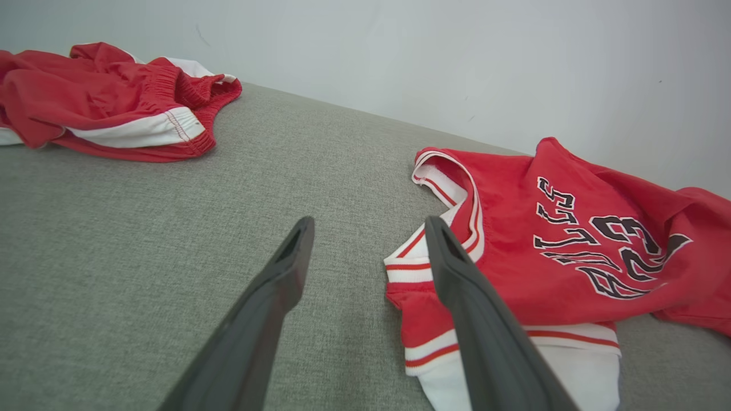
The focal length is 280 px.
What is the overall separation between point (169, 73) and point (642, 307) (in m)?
0.40

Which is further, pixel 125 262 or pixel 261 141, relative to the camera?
pixel 261 141

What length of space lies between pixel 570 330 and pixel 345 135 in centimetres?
26.0

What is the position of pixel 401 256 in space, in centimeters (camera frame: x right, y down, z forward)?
(2.4, 2.7, 18.0)

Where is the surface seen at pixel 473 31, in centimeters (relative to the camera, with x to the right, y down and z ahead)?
(20.3, -34.3, 49.7)

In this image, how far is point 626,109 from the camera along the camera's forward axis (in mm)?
579

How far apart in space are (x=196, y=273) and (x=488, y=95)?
0.61m

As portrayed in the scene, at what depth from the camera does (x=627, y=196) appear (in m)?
0.30

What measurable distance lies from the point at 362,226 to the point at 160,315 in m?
0.13

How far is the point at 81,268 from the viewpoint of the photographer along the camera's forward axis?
5.36 inches

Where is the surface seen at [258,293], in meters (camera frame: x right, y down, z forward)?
(-0.028, 0.020, 0.071)

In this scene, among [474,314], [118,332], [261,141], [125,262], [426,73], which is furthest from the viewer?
[426,73]

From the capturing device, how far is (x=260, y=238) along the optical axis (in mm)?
174

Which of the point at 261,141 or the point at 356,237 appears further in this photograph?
the point at 261,141

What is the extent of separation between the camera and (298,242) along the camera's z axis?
0.288 ft

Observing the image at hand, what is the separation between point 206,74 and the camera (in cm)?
31.7

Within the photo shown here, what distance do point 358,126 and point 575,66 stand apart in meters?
0.51

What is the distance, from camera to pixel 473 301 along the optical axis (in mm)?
67

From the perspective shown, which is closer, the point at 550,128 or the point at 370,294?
the point at 370,294

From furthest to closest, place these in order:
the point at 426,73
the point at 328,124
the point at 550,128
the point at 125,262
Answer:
the point at 550,128
the point at 426,73
the point at 328,124
the point at 125,262

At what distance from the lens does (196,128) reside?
19.6 cm

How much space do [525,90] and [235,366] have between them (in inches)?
26.91

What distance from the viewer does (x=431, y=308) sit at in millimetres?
140
